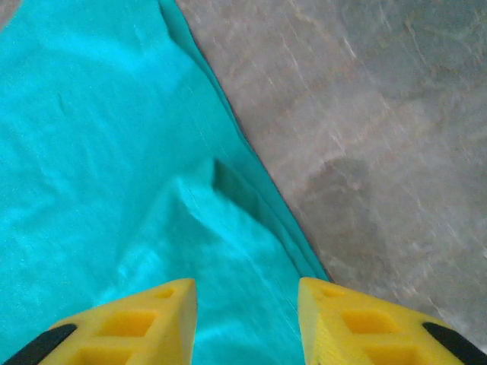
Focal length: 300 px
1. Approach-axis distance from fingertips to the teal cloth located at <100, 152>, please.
Roughly 94 millimetres ahead of the tips.
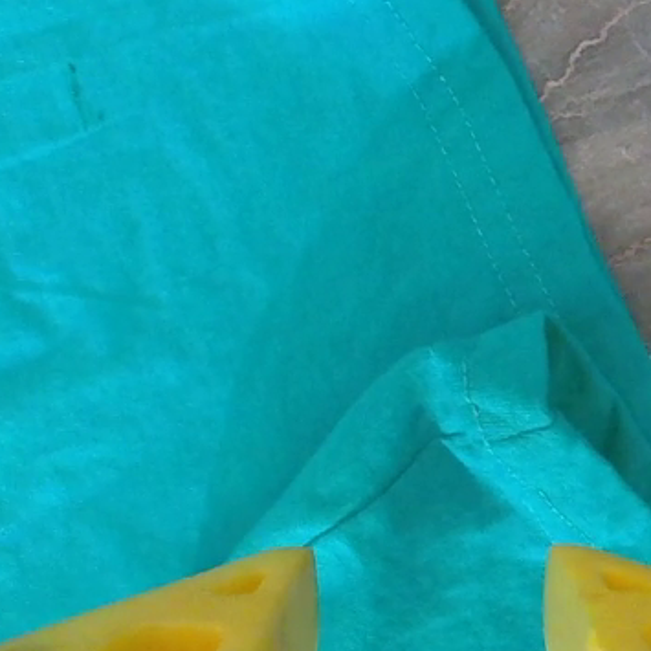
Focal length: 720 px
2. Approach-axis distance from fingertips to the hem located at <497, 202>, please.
Roughly 64 millimetres ahead of the tips.
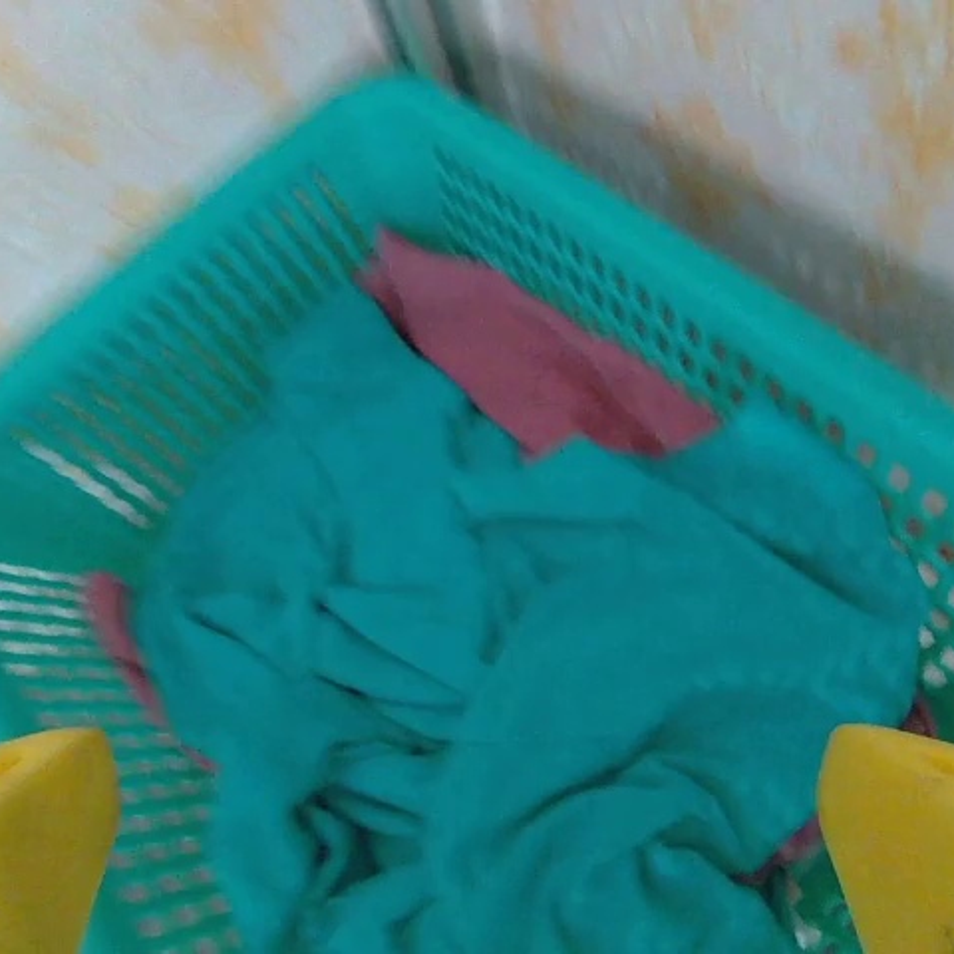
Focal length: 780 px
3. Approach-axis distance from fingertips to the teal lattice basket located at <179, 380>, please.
Roughly 241 millimetres ahead of the tips.
